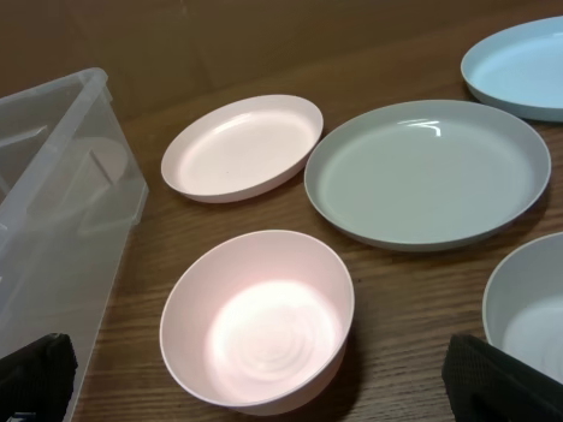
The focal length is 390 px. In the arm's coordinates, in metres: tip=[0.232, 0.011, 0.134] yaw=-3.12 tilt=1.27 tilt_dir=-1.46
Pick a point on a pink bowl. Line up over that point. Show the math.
Pink bowl: at (259, 314)
Where the gripper would land: below the image
Gap right in the image ≈ -0.040 m
Gap up in the image ≈ 0.113 m
Image right, in the arm's axes = (cos(yaw), sin(yaw)) = (cos(-3.12), sin(-3.12)) = (-1.000, -0.022)
Image up, in the arm's axes = (-sin(yaw), cos(yaw)) = (0.022, -1.000)
Move = gap right × image right + gap up × image up = -0.040 × (-1.000, -0.022) + 0.113 × (0.022, -1.000) = (0.042, -0.112) m
Goal = tip + move = (0.232, 0.011) + (0.042, -0.112) = (0.274, -0.101) m
Distance to move = √(0.042² + (-0.112)²) = 0.120 m
Lined up to begin with (within 0.02 m)? 0.120 ≥ 0.02, so no
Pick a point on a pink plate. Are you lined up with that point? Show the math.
Pink plate: at (242, 149)
Where the gripper would land: below the image
Gap right in the image ≈ -0.060 m
Gap up in the image ≈ 0.340 m
Image right, in the arm's axes = (cos(yaw), sin(yaw)) = (cos(-3.12), sin(-3.12)) = (-1.000, -0.022)
Image up, in the arm's axes = (-sin(yaw), cos(yaw)) = (0.022, -1.000)
Move = gap right × image right + gap up × image up = -0.060 × (-1.000, -0.022) + 0.340 × (0.022, -1.000) = (0.067, -0.339) m
Goal = tip + move = (0.232, 0.011) + (0.067, -0.339) = (0.299, -0.328) m
Distance to move = √(0.067² + (-0.339)²) = 0.346 m
Lined up (within 0.02 m)? 0.346 ≥ 0.02, so no
